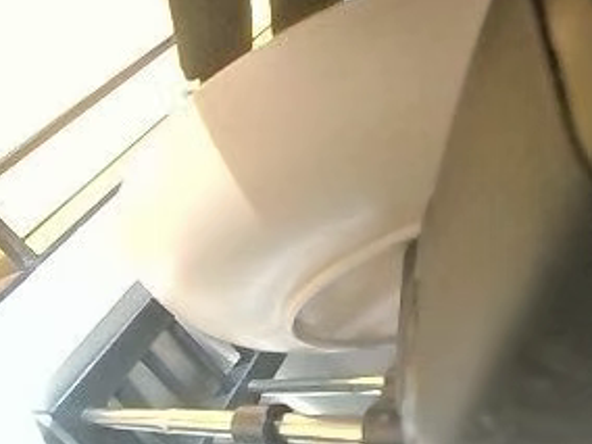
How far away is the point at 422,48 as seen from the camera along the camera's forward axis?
0.07 m

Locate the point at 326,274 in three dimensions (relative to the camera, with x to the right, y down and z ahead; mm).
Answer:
(5, 8, 96)

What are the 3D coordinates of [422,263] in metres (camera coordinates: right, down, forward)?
(0.016, 0.005, 0.082)

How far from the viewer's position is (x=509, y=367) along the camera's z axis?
6.9 centimetres

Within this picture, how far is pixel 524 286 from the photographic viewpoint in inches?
2.36

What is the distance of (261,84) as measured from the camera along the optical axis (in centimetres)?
8.8

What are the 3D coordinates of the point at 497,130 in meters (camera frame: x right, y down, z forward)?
(0.019, -0.008, 0.059)

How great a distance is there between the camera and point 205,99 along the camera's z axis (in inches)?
3.64

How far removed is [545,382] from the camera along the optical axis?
0.224 feet

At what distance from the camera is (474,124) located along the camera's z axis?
6.2 centimetres

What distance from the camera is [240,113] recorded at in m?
0.09

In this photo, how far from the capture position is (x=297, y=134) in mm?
88
